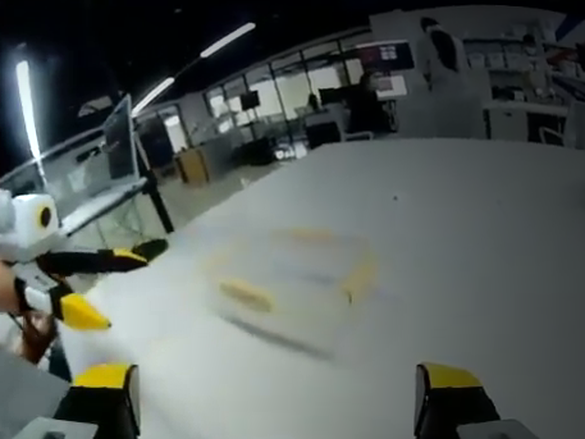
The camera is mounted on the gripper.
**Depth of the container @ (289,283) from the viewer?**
35.2 centimeters.

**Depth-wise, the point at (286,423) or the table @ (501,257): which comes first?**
The point at (286,423).

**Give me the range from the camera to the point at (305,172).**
87.1 centimeters.

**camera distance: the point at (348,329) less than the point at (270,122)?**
Yes.

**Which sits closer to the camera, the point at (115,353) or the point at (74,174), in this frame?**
The point at (115,353).

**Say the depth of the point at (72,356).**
28.0 centimeters.

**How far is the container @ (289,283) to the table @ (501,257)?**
29.1 centimeters.

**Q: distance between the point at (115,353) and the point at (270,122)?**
527.5 centimeters.

